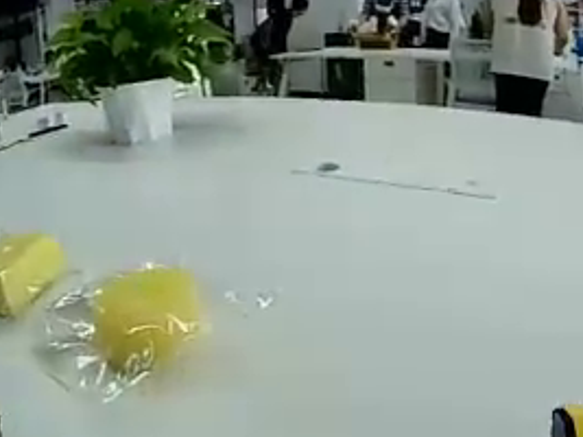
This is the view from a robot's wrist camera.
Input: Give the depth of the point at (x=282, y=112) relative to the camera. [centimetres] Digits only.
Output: 117.5
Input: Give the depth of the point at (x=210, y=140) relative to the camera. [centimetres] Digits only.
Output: 90.7
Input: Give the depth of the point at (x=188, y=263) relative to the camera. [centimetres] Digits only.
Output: 43.2
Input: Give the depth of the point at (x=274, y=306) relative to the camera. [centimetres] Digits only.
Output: 35.6
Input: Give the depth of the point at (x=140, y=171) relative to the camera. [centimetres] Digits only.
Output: 73.7
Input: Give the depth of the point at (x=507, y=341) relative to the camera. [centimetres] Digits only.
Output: 29.3
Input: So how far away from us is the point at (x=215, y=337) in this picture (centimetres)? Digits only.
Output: 32.3
